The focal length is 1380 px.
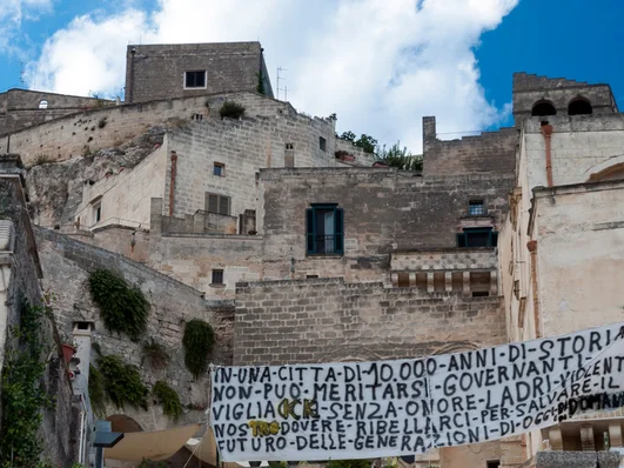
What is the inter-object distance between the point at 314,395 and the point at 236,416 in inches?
45.2

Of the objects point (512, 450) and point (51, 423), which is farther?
point (512, 450)

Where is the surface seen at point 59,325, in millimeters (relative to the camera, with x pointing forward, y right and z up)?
(33130, -6055, -2183)

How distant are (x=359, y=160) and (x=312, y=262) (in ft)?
47.0

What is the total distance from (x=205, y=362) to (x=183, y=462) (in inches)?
154

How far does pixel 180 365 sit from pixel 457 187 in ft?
38.6

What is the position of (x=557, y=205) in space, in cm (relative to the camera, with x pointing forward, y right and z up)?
(2746, 486, 57)

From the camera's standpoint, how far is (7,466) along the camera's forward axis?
54.3 feet

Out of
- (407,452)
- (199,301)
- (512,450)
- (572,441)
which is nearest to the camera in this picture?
(407,452)

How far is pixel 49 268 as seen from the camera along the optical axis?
34.5 meters

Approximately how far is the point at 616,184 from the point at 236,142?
2499 centimetres

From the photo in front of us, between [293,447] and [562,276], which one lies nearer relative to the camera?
[293,447]

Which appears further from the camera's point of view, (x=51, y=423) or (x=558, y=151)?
(x=558, y=151)

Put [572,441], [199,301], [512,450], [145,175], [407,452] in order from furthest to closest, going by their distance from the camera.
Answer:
[145,175]
[199,301]
[512,450]
[572,441]
[407,452]

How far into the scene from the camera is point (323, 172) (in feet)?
143

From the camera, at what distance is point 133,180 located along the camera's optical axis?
49.3 m

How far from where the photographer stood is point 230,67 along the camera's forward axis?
64841 mm

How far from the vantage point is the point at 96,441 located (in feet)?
82.8

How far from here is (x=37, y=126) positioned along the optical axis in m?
60.9

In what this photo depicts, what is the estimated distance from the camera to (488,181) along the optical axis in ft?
143

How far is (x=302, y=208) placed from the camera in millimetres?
42905

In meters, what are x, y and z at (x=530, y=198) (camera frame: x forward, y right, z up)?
(29.97, 4.72, 0.77)

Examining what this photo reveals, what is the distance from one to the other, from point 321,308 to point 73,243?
21.9ft
